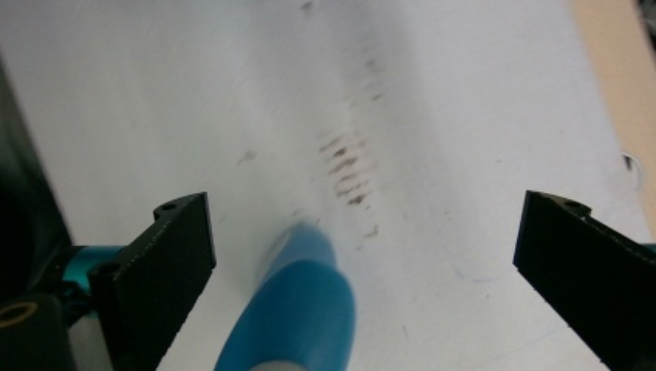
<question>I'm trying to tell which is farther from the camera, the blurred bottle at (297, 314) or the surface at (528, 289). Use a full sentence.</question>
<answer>Out of the blurred bottle at (297, 314) and the surface at (528, 289), the one further from the camera is the surface at (528, 289).</answer>
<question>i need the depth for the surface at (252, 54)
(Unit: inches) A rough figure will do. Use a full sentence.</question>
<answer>The distance from the camera to the surface at (252, 54) is 12 in.</answer>
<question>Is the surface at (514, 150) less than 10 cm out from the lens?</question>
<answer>No.</answer>
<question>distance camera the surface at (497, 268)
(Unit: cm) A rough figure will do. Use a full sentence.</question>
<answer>The range from the camera to the surface at (497, 268) is 32 cm.</answer>
